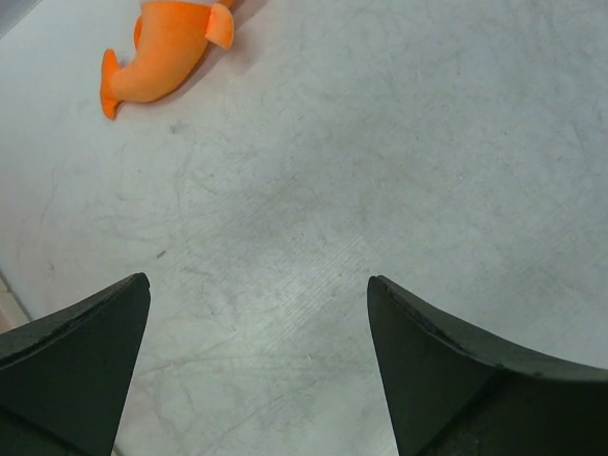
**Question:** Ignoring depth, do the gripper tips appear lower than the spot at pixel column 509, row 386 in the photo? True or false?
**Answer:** False.

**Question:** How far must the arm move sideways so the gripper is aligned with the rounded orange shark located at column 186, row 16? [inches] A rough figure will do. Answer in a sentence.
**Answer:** The side offset from the fingertips to the rounded orange shark located at column 186, row 16 works out to 3 inches left.

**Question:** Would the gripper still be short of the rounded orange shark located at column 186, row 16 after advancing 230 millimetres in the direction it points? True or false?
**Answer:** true

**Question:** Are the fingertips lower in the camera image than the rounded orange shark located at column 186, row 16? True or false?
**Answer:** True.

